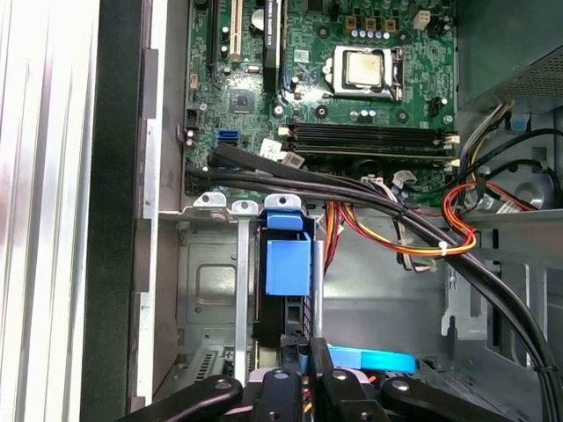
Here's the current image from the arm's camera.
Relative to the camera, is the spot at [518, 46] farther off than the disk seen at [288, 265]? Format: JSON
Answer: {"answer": true}
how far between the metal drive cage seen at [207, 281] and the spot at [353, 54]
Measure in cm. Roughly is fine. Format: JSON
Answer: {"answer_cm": 24}
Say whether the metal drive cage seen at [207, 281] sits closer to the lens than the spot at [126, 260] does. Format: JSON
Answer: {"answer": false}
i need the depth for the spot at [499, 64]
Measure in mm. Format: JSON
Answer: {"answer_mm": 275}
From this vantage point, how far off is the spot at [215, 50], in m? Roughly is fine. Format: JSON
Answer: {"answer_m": 0.31}
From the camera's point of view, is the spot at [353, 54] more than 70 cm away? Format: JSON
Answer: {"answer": false}
